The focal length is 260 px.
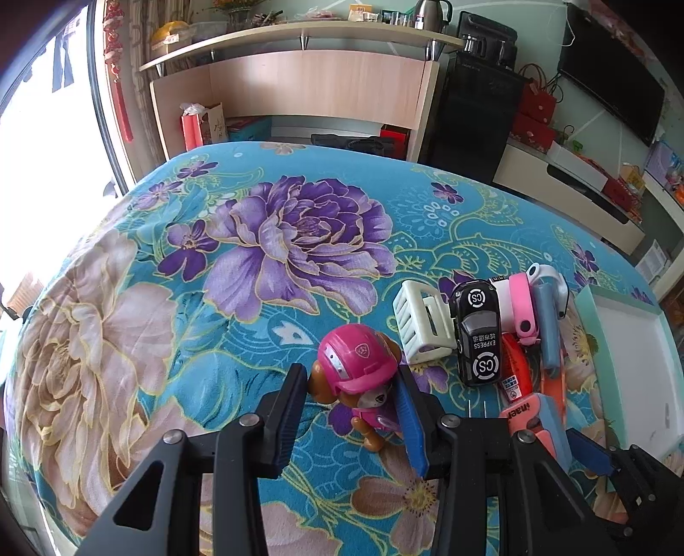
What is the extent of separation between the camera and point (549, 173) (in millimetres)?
926

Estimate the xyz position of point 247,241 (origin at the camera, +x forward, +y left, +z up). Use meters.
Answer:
(0.233, 0.094, 0.057)

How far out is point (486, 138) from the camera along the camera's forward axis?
2.973ft

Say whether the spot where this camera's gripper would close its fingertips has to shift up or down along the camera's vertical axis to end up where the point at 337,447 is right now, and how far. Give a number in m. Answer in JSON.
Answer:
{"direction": "down", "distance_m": 0.051}

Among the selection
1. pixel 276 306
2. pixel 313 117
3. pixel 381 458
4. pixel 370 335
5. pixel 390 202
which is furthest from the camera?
pixel 313 117

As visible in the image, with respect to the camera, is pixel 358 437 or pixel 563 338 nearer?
pixel 358 437

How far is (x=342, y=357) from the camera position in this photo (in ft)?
0.34

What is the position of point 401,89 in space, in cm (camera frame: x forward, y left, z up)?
(94.8, -26.6, 103.4)

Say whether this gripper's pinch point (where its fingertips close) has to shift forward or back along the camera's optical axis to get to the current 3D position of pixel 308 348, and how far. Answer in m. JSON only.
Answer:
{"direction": "forward", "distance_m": 0.046}

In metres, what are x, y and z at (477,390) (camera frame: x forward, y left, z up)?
(0.168, -0.096, -0.065)

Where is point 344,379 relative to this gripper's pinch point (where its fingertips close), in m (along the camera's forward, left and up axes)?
(-0.027, 0.001, 0.003)

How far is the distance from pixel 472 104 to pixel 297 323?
1208 mm

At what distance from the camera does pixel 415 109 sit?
1019mm

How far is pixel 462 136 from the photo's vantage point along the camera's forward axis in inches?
36.99

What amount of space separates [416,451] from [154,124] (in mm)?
1564

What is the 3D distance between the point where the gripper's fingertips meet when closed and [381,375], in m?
0.03

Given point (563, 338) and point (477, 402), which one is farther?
point (563, 338)

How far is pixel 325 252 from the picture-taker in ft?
0.77

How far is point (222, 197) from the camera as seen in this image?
274 mm

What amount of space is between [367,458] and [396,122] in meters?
1.44

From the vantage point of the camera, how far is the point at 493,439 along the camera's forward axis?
6.9 centimetres

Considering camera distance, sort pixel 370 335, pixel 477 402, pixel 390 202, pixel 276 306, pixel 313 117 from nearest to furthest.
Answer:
pixel 370 335, pixel 477 402, pixel 276 306, pixel 390 202, pixel 313 117

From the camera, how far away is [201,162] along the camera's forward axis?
33.4 centimetres

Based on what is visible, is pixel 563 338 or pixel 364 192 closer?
pixel 563 338

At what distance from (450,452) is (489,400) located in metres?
0.12

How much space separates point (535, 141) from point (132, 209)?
1658 mm

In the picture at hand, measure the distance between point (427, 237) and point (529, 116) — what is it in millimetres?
1395
